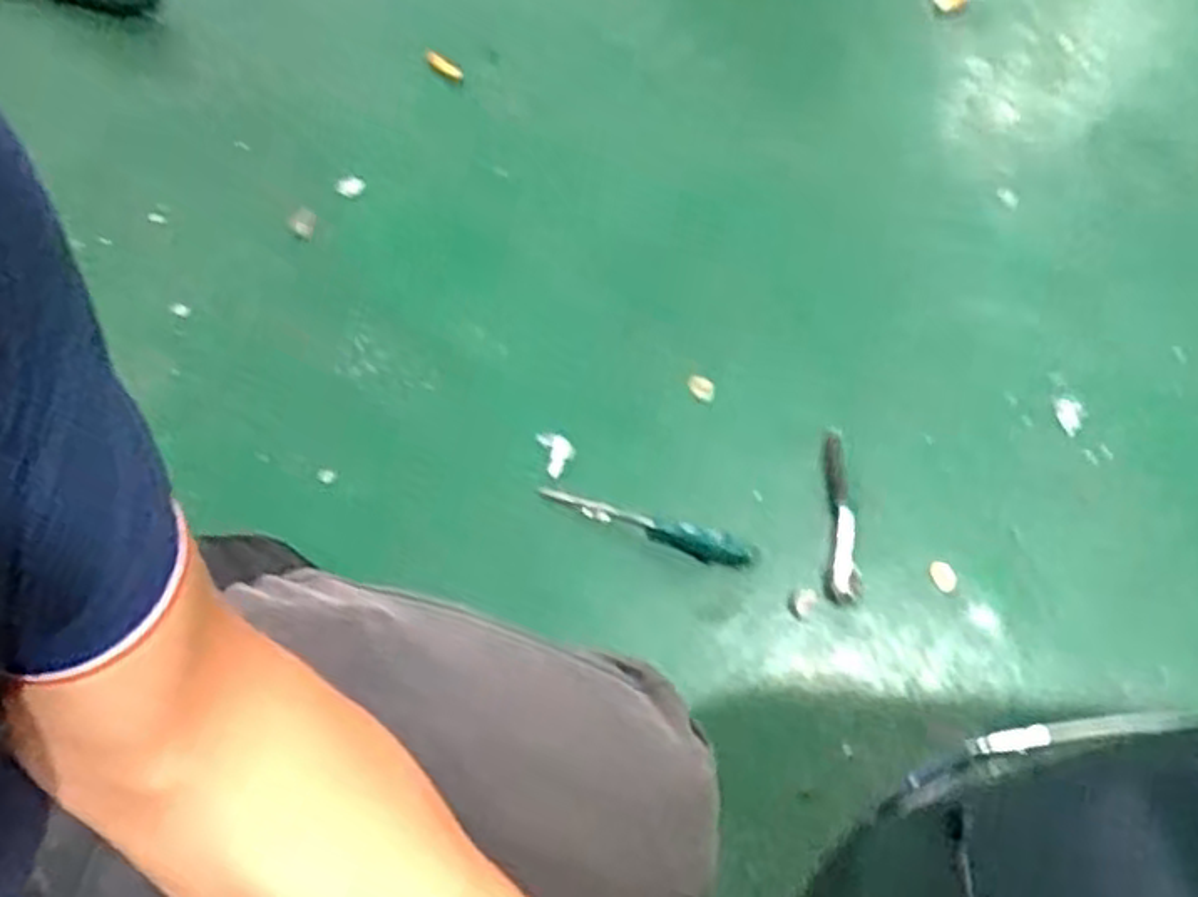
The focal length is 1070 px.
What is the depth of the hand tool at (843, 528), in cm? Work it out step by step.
Opposite edges: (840, 434), (842, 605)
True size across the view ≈ 14.4 cm
Apparent size = √((842 - 840)² + (605 - 434)²) = 171 px
Depth = focal length × true size / apparent size = 1070 × 14.4 / 171 = 90.1 cm
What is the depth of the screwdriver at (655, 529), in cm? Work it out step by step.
Opposite edges: (541, 496), (756, 558)
True size across the view ≈ 18.5 cm
Apparent size = √((756 - 541)² + (558 - 496)²) = 224 px
Depth = focal length × true size / apparent size = 1070 × 18.5 / 224 = 88.4 cm
